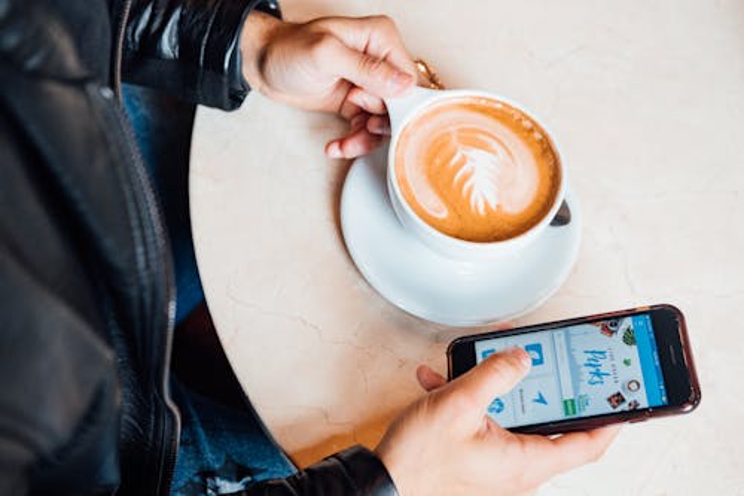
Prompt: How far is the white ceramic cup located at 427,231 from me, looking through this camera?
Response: 62.4 cm, roughly.

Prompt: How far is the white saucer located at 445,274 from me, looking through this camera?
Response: 64.7 cm, roughly.

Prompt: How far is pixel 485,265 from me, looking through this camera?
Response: 64.8 cm, roughly.

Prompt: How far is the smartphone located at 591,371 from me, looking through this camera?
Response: 60.9 cm, roughly.

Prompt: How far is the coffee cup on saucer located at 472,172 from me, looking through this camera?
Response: 65.2 cm, roughly.

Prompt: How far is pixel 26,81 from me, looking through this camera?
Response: 50.2 cm, roughly.

